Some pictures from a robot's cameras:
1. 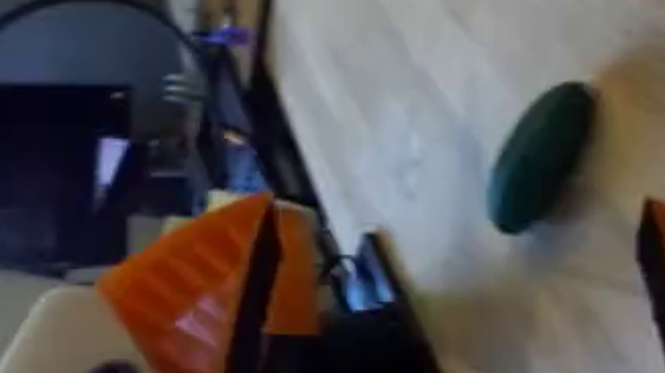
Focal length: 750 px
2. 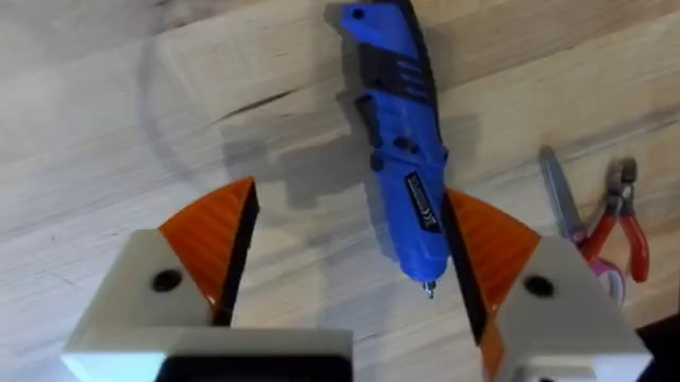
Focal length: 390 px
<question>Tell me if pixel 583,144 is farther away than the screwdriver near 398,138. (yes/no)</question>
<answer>Yes.</answer>
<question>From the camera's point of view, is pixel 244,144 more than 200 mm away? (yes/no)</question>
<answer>Yes.</answer>
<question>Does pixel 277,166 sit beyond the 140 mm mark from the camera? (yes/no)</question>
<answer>Yes.</answer>
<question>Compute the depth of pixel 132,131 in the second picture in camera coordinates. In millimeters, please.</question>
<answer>Pixel 132,131 in the second picture sits about 258 mm away.</answer>
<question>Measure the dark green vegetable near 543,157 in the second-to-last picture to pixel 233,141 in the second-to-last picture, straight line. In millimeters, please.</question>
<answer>Straight line: 696 mm.</answer>
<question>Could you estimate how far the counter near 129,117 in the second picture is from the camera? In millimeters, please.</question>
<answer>Roughly 254 mm from the viewpoint.</answer>
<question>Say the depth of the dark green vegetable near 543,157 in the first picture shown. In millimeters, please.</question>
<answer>That's 342 mm.</answer>
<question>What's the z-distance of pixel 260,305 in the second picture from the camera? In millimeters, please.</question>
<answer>The camera is 323 mm from pixel 260,305 in the second picture.</answer>
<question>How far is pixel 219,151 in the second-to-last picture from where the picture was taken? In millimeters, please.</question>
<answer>The depth is 1080 mm.</answer>
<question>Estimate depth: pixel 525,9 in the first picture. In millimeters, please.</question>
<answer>About 397 mm.</answer>
